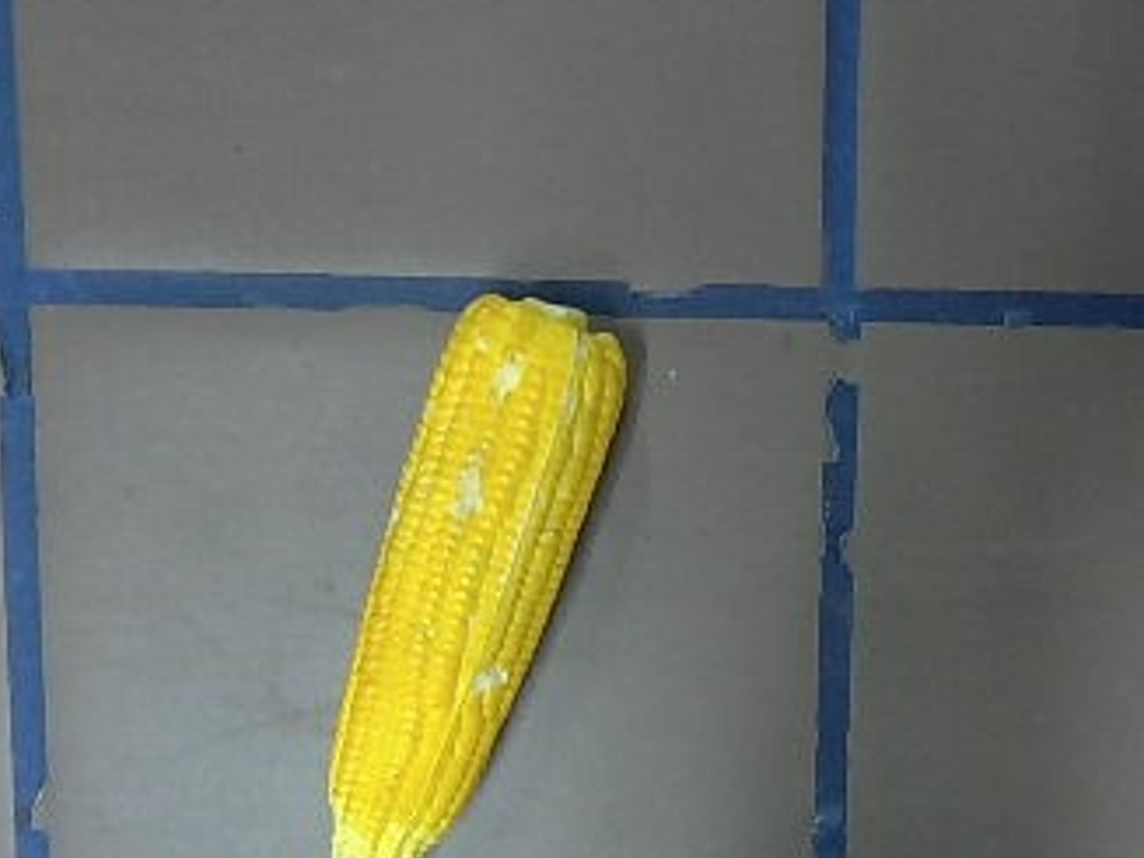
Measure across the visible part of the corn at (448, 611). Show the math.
Actual size ≈ 4.8 cm
Opposite edges: (371, 586), (537, 642)
Size in the image = sqrt((537 - 371)^2 + (642 - 586)^2) = 175 px
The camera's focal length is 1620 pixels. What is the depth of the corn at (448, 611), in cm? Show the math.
Depth = focal length * actual size / size in the image = 1620 * 4.8 / 175 = 44.4 cm
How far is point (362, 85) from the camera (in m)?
0.461
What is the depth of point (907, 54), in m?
0.469
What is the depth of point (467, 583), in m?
0.444
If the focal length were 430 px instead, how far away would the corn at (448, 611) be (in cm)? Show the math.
Depth = focal length * actual size / size in the image = 430 * 4.8 / 175 = 11.8 cm
